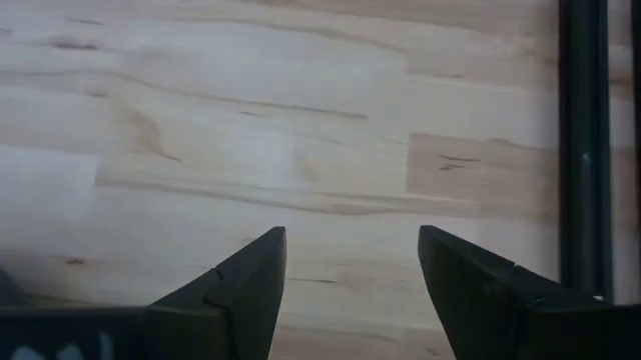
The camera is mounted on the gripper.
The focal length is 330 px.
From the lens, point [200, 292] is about 6.3 cm away.
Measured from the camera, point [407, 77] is 23.9 cm away.
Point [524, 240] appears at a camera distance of 22.1 cm.
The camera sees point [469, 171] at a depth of 22.8 cm.
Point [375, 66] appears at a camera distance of 24.0 cm.
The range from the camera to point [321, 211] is 22.3 cm.
